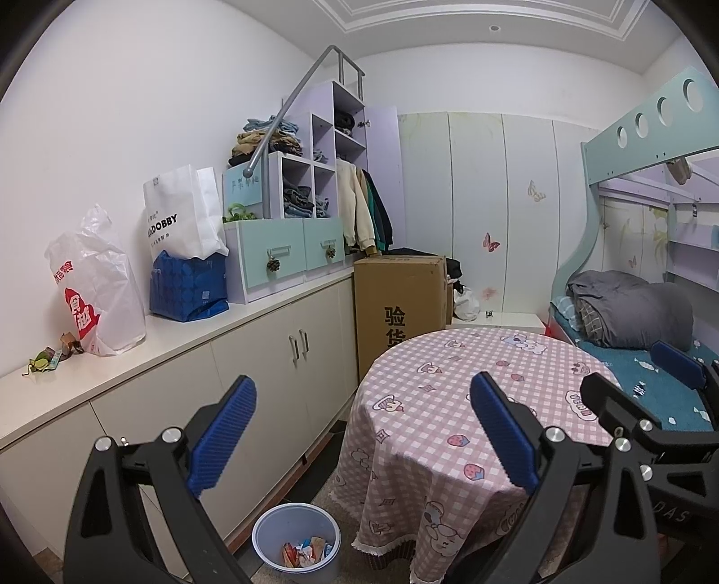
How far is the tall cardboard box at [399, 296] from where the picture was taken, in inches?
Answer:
53.5 inches.
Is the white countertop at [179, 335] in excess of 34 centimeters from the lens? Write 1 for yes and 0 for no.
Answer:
1
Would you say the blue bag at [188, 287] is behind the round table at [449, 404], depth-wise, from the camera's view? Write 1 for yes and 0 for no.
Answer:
1
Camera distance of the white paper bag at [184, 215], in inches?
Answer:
27.9 inches.
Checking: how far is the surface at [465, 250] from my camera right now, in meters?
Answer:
1.834 meters.
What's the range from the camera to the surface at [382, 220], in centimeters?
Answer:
165.8 centimeters.
